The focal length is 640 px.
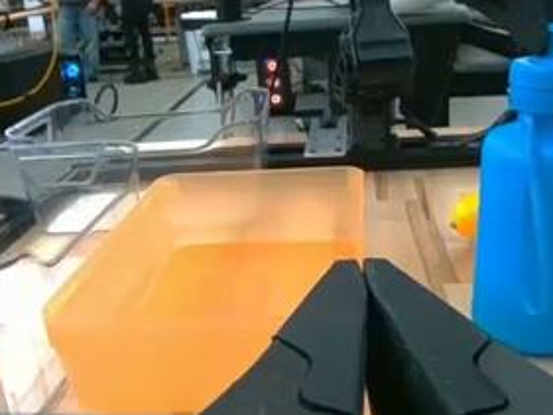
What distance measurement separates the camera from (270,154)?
2.660 feet

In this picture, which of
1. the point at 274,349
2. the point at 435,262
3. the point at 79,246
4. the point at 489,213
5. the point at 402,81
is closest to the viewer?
the point at 274,349

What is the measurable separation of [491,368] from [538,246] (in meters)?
0.320

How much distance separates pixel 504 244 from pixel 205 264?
273 mm

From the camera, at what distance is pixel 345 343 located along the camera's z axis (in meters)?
0.075

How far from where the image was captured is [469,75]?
1042mm

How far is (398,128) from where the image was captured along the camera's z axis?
0.846 m

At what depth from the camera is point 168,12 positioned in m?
4.792

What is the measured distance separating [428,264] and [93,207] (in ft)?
1.063

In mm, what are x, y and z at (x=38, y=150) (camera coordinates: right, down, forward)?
(-217, -53, 589)

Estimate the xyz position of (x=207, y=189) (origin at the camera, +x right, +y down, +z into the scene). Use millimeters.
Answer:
(-62, -17, 588)

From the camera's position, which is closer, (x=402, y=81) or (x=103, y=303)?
(x=103, y=303)

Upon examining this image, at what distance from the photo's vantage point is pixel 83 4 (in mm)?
4496

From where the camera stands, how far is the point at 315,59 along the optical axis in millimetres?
1092

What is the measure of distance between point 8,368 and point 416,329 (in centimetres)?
42.3

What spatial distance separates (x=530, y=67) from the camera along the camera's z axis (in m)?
0.346

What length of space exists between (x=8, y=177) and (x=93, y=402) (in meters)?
0.345

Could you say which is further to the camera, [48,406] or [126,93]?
[126,93]

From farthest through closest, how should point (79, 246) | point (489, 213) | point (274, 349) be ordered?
point (79, 246) > point (489, 213) > point (274, 349)

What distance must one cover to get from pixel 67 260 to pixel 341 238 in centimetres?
25.1

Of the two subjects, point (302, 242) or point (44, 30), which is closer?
point (302, 242)

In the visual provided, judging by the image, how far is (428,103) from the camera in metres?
1.076

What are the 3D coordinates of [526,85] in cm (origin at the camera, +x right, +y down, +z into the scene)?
(14.0, -6.9, 34.8)
